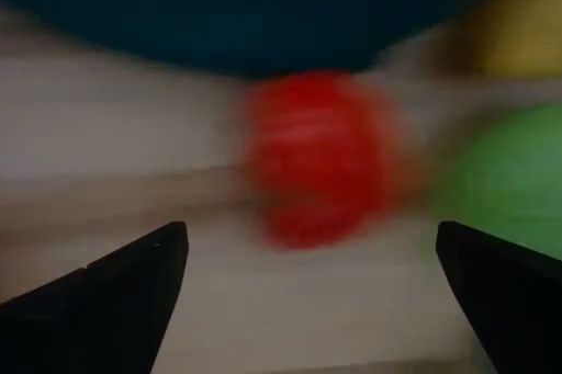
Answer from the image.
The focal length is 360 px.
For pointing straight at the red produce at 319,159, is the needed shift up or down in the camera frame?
up
